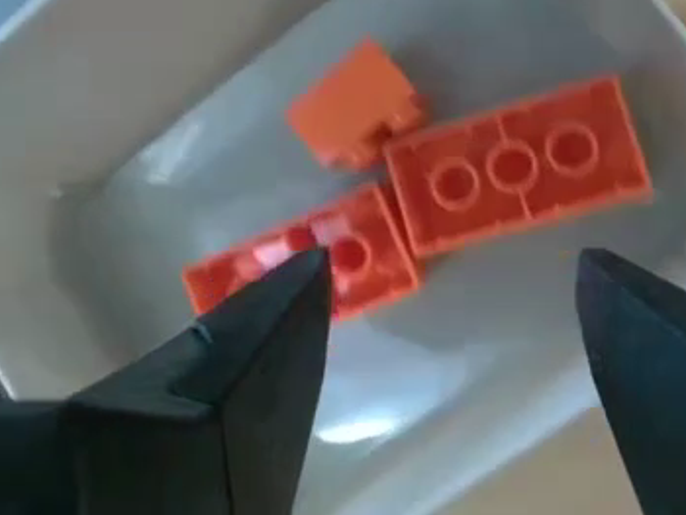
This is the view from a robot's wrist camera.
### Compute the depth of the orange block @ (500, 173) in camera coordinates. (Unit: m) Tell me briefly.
Its depth is about 0.171 m.

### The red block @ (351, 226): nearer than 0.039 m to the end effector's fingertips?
no

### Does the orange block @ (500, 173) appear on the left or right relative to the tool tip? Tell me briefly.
Hmm, right.

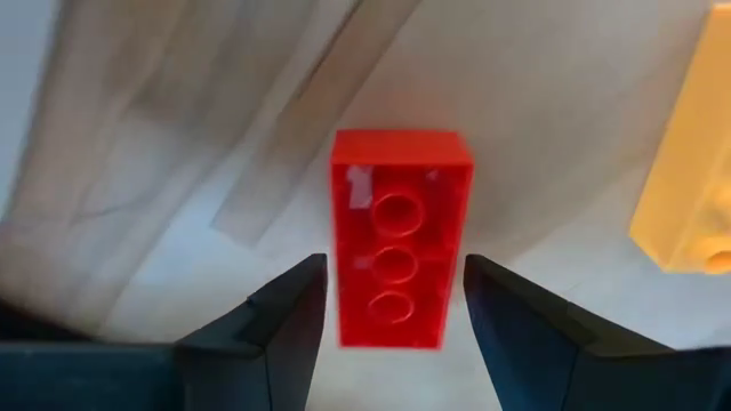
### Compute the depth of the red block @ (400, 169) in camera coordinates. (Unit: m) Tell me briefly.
Its depth is about 0.088 m.

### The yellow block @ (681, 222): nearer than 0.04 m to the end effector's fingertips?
no

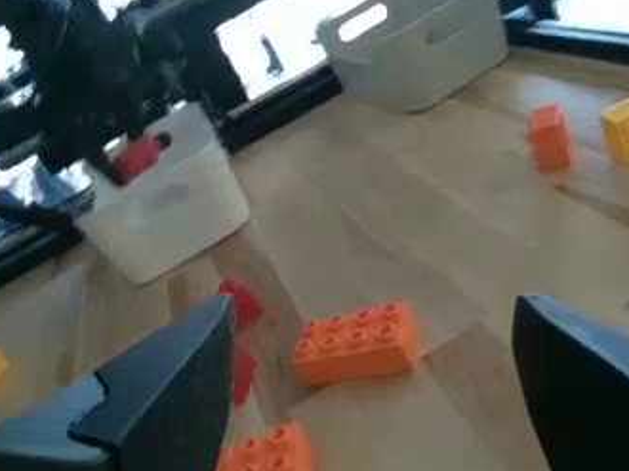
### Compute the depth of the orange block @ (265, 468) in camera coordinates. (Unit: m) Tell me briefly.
Its depth is about 0.281 m.

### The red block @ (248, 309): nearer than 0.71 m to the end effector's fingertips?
yes

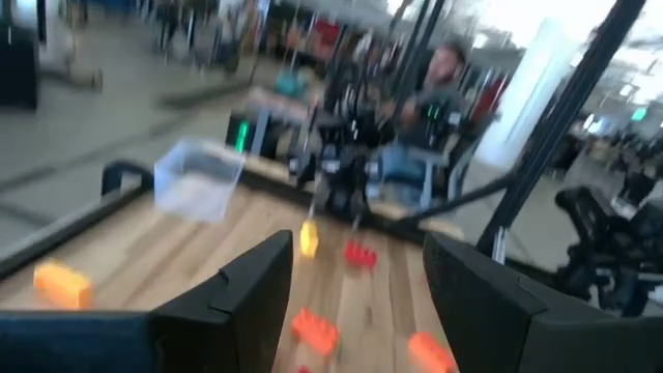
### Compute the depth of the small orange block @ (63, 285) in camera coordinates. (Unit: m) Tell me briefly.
Its depth is about 0.385 m.

